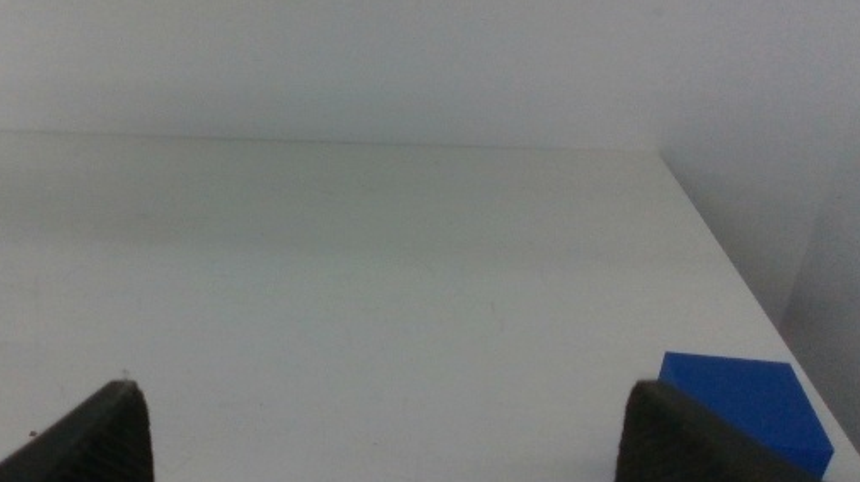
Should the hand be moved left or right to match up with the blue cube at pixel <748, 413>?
right
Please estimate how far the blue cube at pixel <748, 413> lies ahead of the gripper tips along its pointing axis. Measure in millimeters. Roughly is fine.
141
